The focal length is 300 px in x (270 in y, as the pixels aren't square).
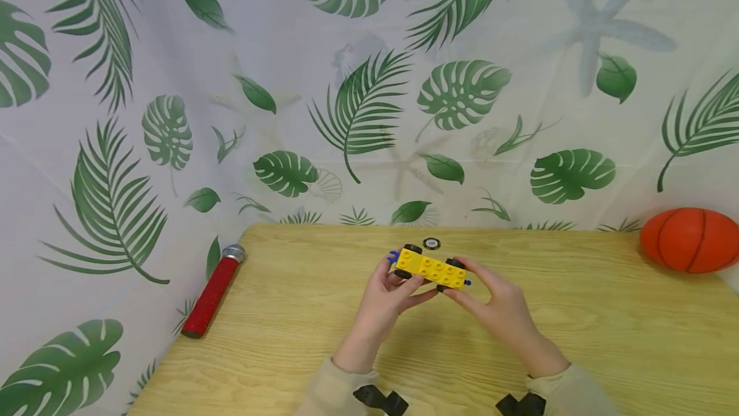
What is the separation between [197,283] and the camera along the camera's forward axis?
61.4 cm

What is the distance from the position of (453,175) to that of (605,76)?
28.9 centimetres

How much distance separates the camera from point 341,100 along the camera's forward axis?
551mm

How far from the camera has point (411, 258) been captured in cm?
42.1

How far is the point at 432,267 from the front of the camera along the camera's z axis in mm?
421

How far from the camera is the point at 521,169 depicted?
614 mm

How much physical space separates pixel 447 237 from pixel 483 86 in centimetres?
36.4

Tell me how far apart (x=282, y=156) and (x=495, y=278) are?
496 mm

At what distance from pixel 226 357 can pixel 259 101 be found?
518 mm

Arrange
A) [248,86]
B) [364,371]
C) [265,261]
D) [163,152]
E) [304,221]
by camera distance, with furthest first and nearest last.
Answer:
[304,221] → [265,261] → [248,86] → [163,152] → [364,371]

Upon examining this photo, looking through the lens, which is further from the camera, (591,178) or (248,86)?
(591,178)

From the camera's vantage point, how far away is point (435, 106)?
542 millimetres

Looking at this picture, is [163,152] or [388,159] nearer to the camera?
[163,152]

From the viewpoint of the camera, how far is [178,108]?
1.738 ft

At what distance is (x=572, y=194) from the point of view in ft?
2.071

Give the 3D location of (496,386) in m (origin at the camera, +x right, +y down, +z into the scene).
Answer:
(0.190, 0.297, 0.459)

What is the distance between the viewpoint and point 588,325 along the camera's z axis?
0.514 metres

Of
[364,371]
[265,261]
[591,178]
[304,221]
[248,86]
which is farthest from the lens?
[304,221]

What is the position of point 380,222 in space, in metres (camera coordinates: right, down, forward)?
(0.027, 0.041, 0.759)

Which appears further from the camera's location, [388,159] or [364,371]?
[388,159]

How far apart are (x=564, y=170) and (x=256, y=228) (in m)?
0.732

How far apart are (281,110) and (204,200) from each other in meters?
0.258

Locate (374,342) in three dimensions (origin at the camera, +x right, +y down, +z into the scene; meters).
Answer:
(0.007, 0.195, 0.395)
